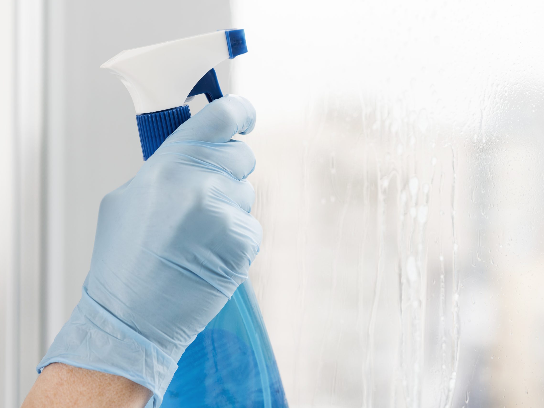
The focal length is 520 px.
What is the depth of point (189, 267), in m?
0.267
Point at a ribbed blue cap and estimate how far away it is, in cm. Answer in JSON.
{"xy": [159, 127], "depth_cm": 29.3}
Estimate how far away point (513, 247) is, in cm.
35.6
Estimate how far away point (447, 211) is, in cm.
36.7
